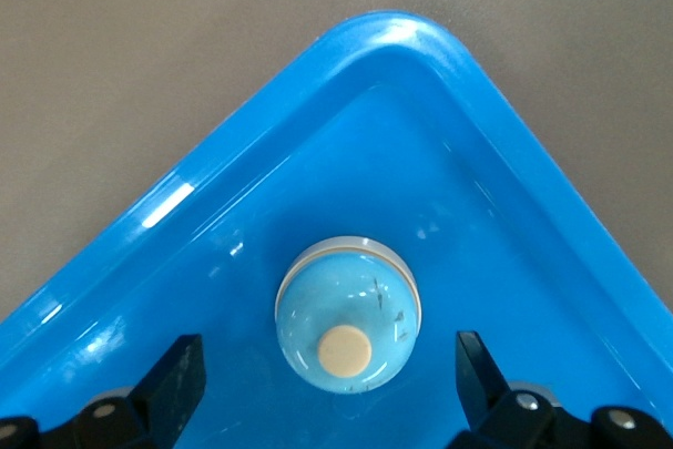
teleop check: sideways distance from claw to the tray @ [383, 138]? 0.9in to the right
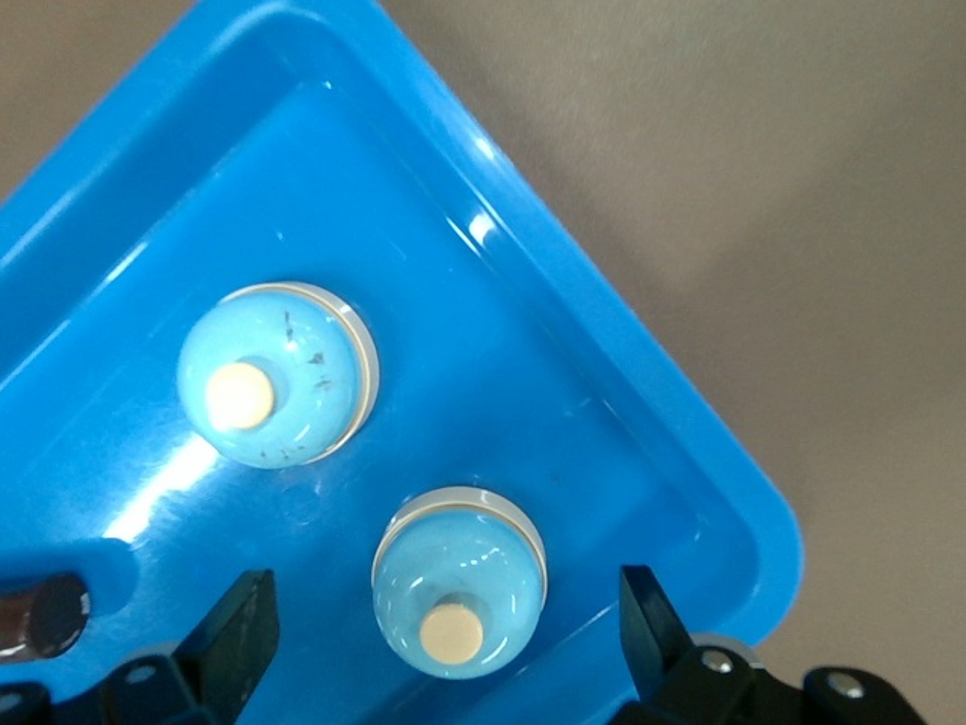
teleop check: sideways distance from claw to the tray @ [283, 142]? 2.3in to the left
